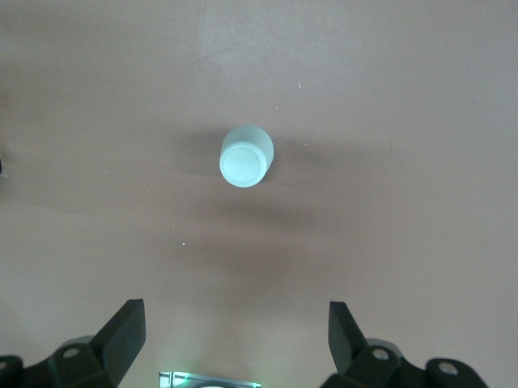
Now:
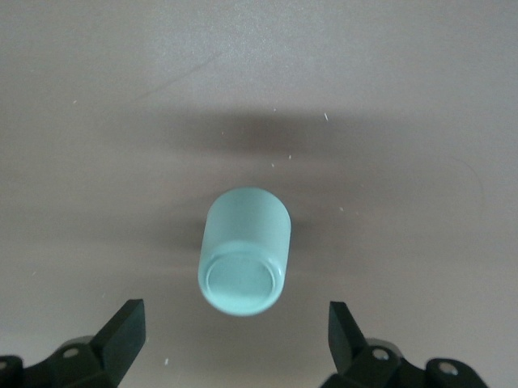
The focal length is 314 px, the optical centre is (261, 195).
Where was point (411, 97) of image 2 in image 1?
[350, 78]
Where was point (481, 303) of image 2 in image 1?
[390, 217]
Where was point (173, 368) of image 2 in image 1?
[187, 249]
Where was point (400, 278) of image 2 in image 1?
[340, 195]
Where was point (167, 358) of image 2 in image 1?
[184, 242]
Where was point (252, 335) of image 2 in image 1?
[243, 228]
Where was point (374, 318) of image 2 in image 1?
[322, 222]
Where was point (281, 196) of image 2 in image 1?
[269, 133]
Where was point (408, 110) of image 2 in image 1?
[348, 86]
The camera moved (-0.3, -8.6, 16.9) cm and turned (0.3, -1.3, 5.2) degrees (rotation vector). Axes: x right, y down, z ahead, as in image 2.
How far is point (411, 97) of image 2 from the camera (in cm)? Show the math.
Same point in image 1: (350, 78)
Lens distortion: small
Corrected for the turn = (350, 78) rotated by (-0.3, 1.3, -5.2) degrees = (347, 71)
Disparity in x = 347 - 411 = -64 px
Pixels from centre = 347 - 261 = 86 px
Depth = (focal length · move right - pixels from centre · move ahead) / disparity = (314 · (-0.3) - 86 · 16.9) / (-64) = (-94.2 - 1453.4) / (-64) = -1547.6 / (-64) = 24.2 cm
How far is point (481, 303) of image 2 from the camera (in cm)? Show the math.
Same point in image 1: (390, 217)
Lens distortion: small
Corrected for the turn = (390, 217) rotated by (-0.3, 1.3, -5.2) degrees = (400, 207)
Disparity in y = 207 - 303 = -96 px
Pixels from centre = 207 - 195 = 12 px
Depth = (focal length · move down - pixels from centre · move ahead) / disparity = (314 · (-8.6) - 12 · 16.9) / (-96) = (-2700.4 - 202.8) / (-96) = -2903.2 / (-96) = 30.2 cm
